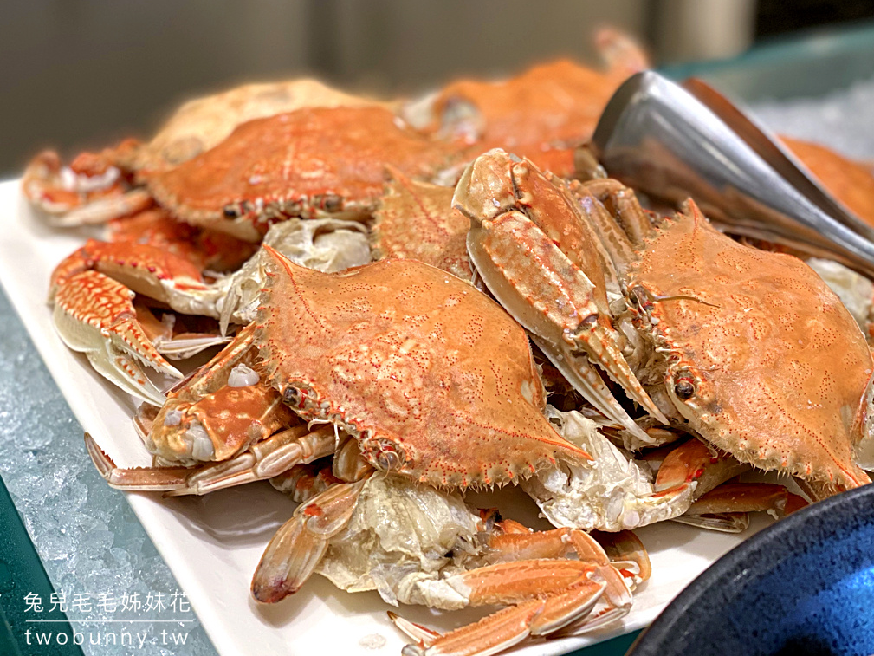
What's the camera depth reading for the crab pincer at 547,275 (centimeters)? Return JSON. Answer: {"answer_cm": 53.0}
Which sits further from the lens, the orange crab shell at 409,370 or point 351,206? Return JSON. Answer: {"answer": "point 351,206"}
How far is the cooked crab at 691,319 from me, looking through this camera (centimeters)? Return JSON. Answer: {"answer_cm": 53.8}
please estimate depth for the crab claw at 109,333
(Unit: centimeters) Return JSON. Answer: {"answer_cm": 58.3}
